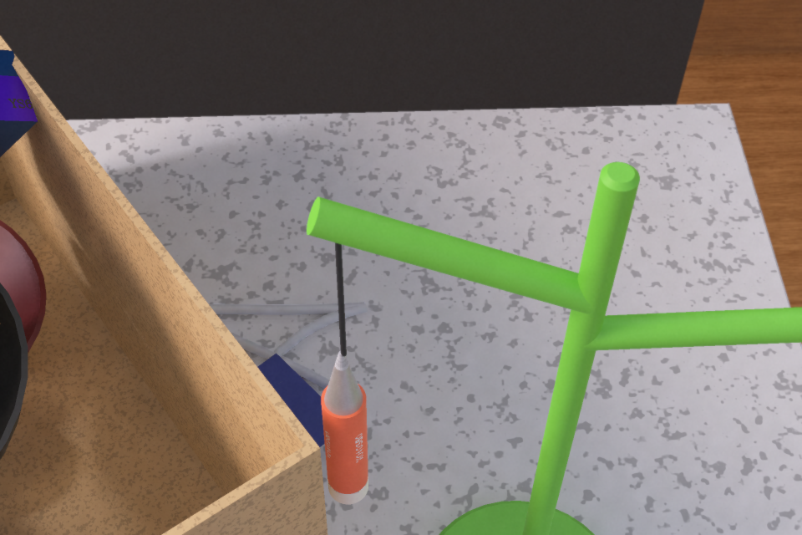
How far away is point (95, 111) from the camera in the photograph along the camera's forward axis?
3.507 feet

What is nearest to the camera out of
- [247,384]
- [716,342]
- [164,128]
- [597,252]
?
[597,252]

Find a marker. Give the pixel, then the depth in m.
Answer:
[345, 435], 0.502 m

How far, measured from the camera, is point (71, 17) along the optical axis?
0.982 m

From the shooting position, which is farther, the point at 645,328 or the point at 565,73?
the point at 565,73

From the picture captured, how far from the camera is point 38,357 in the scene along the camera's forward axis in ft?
2.486

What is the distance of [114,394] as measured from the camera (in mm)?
742

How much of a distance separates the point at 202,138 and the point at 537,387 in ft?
1.039

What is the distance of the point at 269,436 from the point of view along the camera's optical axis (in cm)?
52.3

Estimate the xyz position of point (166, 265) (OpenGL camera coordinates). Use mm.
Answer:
(-105, 1, -531)

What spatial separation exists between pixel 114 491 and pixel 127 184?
0.803 ft

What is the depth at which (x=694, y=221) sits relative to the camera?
2.744 ft

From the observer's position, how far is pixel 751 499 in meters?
0.706

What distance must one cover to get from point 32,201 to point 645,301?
0.411 m

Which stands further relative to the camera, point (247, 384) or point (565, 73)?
point (565, 73)

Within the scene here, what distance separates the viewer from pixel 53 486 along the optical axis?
2.306ft

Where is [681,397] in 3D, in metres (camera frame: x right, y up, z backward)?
(0.177, -0.082, -0.749)

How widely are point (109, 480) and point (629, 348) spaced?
379 millimetres
